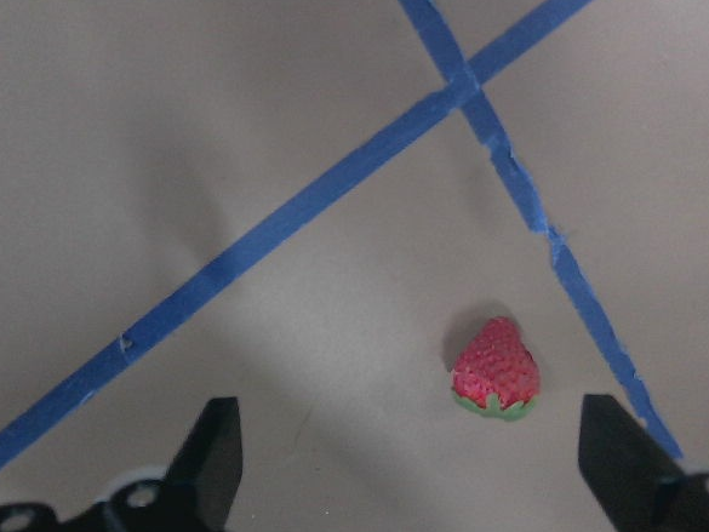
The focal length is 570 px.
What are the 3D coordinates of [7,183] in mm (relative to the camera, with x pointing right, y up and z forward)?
(-98, 23, 163)

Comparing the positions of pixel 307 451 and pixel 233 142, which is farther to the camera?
pixel 307 451

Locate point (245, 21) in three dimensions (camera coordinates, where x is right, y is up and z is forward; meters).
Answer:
(-0.032, 0.071, 0.165)

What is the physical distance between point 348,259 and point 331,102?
52 millimetres

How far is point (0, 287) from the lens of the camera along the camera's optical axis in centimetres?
17.0

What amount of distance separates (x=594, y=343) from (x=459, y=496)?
8.5 cm

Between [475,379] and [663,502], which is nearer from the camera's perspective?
[663,502]

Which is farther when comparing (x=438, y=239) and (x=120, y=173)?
(x=438, y=239)

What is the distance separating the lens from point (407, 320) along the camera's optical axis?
20.6cm

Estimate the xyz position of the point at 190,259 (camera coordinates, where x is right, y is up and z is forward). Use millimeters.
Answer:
(-52, 2, 181)

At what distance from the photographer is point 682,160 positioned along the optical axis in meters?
0.22

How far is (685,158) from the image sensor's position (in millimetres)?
216

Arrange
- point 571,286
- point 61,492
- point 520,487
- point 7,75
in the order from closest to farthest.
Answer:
point 7,75, point 61,492, point 571,286, point 520,487

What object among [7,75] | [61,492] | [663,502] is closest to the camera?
[663,502]

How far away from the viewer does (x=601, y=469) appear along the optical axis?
12.9 cm

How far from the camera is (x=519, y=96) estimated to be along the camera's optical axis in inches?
7.58

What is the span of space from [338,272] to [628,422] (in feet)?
0.33

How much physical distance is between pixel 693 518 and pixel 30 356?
179 millimetres

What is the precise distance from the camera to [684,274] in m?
0.23

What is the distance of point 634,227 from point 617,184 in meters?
0.02

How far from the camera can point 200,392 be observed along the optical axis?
0.638ft

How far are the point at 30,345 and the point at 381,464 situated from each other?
13.1 centimetres

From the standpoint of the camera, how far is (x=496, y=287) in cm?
21.2
